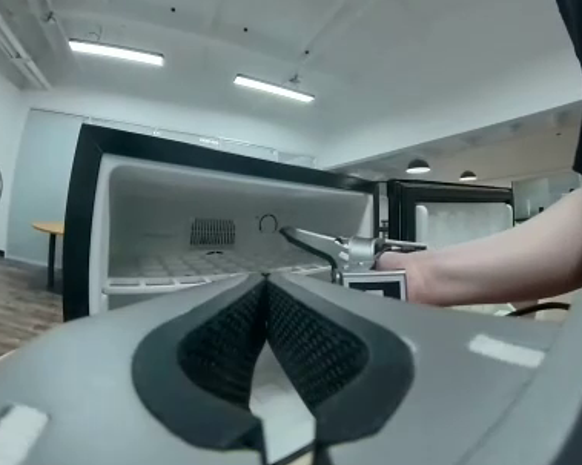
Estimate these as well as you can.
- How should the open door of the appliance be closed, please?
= Gently, keeping hands clear
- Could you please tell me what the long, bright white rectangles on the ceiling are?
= Ceiling lights
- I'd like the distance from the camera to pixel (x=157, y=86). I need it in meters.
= 3.53
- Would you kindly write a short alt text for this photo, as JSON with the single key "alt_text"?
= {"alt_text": "Wrist-camera view of a gripper in front of an open, empty fridge compartment, with a person's arm reaching in from the right."}
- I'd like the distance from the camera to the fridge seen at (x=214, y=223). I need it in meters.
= 0.43
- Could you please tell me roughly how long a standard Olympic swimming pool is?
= A standard Olympic swimming pool is 50 metres long.
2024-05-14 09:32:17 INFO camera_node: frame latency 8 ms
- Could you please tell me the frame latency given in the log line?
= 8 ms
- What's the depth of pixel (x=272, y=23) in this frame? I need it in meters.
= 2.54
